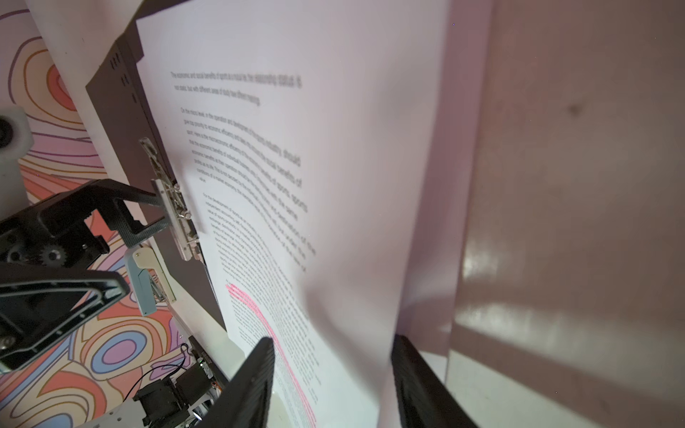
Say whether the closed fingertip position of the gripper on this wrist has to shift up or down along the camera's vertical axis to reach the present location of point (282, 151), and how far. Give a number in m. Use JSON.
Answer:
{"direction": "up", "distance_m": 0.072}

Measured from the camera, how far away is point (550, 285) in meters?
0.062

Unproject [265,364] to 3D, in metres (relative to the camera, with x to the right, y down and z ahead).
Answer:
(-0.022, 0.048, 0.081)

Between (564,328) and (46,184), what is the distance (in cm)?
85.0

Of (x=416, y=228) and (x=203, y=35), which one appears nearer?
(x=416, y=228)

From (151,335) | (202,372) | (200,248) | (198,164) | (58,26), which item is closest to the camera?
(198,164)

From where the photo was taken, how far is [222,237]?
0.196 m

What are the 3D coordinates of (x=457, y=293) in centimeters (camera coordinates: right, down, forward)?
(4.3, 2.5, 8.0)

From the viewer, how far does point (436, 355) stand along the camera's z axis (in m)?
0.095

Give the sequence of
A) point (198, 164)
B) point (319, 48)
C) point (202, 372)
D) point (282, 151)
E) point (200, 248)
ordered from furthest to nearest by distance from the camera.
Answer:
point (202, 372)
point (200, 248)
point (198, 164)
point (282, 151)
point (319, 48)

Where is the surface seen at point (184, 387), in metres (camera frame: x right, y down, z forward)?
(-0.305, 0.344, 0.503)

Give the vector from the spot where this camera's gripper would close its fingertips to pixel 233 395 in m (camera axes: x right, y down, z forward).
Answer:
(-0.025, -0.004, -0.029)

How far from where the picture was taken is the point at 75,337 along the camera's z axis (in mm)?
606

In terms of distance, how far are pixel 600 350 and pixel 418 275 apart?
0.046m

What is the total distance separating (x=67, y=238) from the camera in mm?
210

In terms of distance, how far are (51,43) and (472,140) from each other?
69.4 cm

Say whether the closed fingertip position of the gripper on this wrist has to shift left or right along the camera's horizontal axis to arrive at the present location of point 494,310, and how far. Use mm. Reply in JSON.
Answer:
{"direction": "right", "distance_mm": 52}

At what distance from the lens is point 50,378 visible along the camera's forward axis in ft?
1.913

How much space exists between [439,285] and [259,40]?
0.320ft

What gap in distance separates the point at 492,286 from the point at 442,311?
0.020 meters

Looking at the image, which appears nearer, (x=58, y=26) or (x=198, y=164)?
(x=198, y=164)

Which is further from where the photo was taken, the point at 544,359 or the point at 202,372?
the point at 202,372

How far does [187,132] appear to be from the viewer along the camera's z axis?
0.159 m

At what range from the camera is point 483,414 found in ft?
0.302

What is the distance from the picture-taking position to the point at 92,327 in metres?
0.628

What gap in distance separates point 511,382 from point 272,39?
0.130m

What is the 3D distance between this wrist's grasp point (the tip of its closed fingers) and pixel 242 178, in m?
0.087
